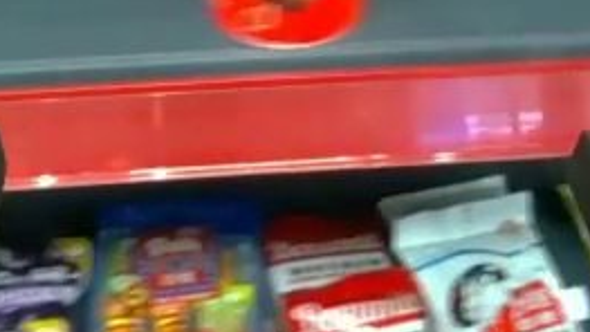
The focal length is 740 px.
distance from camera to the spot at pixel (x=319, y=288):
67.9 cm
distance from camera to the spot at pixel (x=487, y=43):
30.7 cm
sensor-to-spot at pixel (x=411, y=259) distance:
68.9 cm
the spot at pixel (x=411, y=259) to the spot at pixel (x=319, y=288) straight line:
8.9 cm
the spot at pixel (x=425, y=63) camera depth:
30.3 cm
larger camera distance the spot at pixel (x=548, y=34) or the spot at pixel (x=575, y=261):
the spot at pixel (x=575, y=261)
